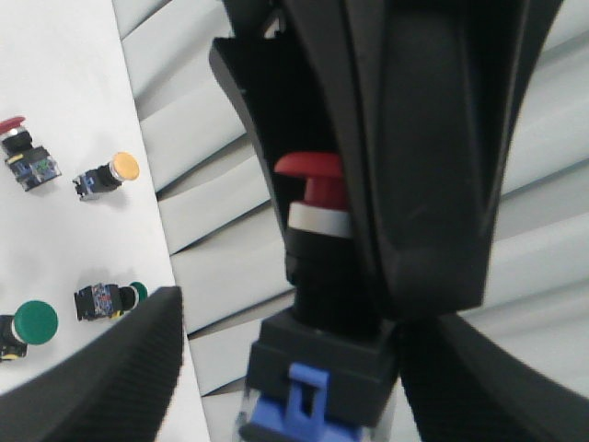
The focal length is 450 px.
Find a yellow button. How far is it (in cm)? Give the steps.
Position in the image: (125, 165)
Edges: (115, 155), (137, 177)
Apparent size = sqrt((137 - 115)^2 + (177 - 155)^2) = 31 px
Physical size: about 3.7 cm
Distance = focal length * physical size / apparent size = 450 * 3.7 / 31 = 53.7 cm
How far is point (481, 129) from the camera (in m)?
0.083
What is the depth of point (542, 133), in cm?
43.9
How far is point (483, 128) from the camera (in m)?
0.083
